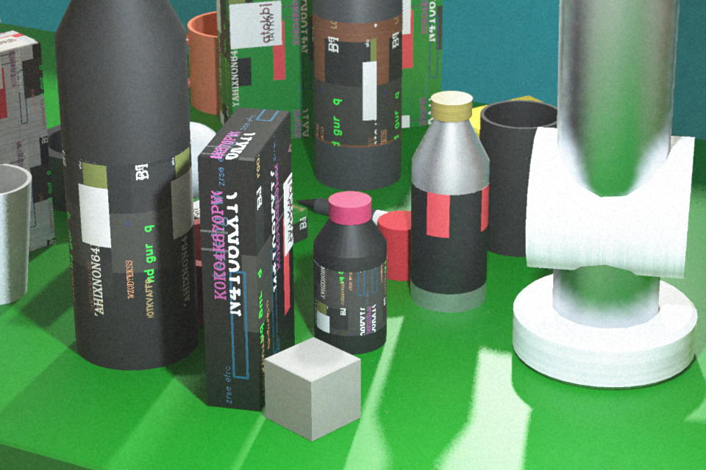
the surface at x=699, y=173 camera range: 1.7 meters
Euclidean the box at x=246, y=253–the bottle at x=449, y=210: 0.2 meters
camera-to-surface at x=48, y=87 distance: 1.9 meters
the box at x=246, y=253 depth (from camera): 1.2 meters
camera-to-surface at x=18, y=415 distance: 1.3 meters
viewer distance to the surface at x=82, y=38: 1.2 meters
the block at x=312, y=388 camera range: 1.2 meters
